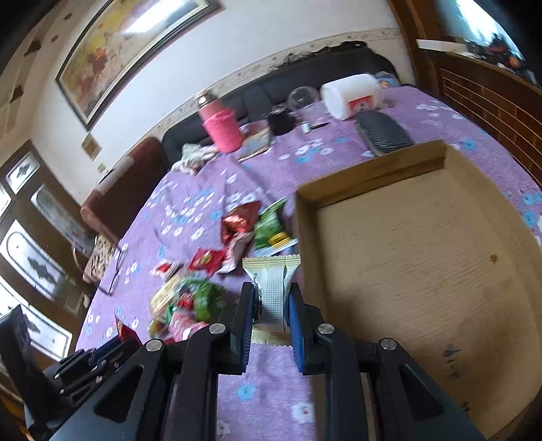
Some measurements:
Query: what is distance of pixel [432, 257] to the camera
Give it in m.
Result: 0.139 meters.
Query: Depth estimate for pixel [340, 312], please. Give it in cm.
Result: 15.5 centimeters.
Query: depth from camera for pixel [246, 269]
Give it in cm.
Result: 12.4 centimeters.
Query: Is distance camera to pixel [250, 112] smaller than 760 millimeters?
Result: No.
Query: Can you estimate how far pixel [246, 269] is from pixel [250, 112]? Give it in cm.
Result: 140.4 centimeters.
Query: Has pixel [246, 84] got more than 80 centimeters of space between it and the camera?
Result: Yes.
